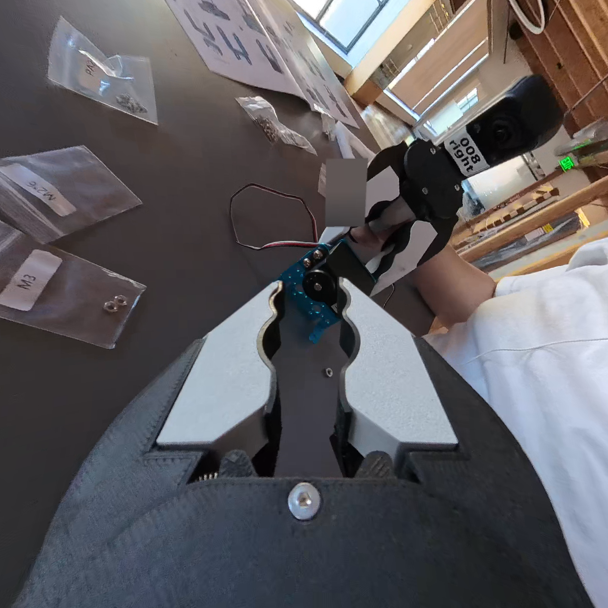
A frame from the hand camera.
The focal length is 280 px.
Depth check: is pixel (321, 62) in front of pixel (442, 286) from the camera's point of view?
No.

Is pixel (138, 304) in front of pixel (469, 134), as seen from the camera?
Yes.

How far back from the lens is pixel (270, 193)? A rough figure will do.
Roughly 28 centimeters.

Report the depth value at pixel (521, 535). A rough figure will do.
Roughly 5 centimeters.

dist pixel (138, 304) to pixel (396, 401)? A rough figure will do.
Roughly 14 centimeters.

